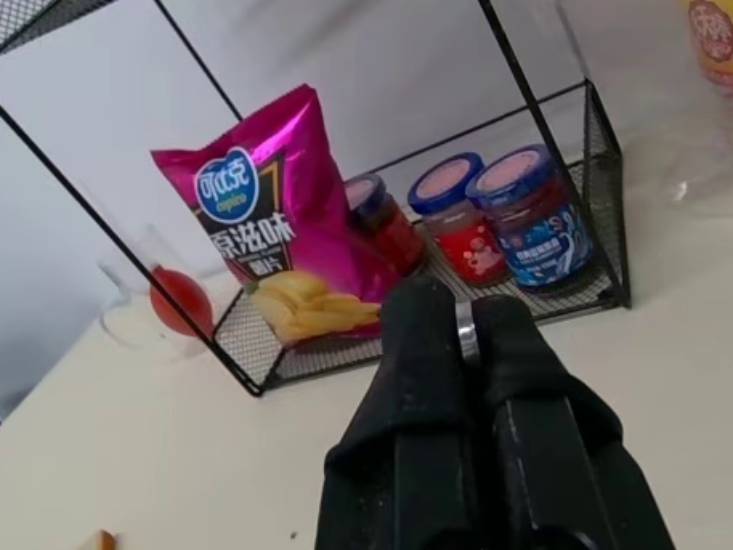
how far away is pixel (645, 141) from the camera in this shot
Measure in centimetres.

I'd say 48.8 centimetres.

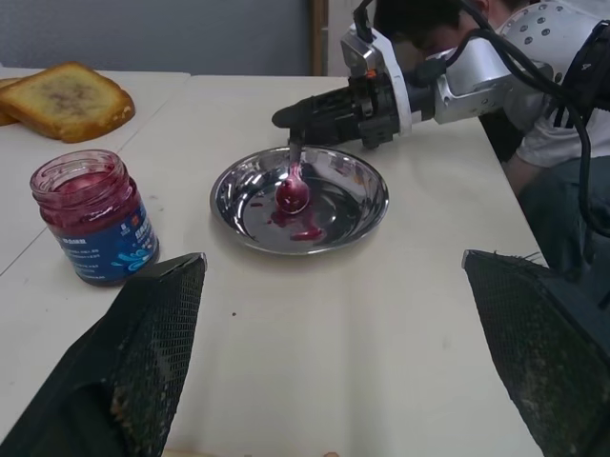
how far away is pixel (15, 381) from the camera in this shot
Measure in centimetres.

I'd say 21.3 centimetres.

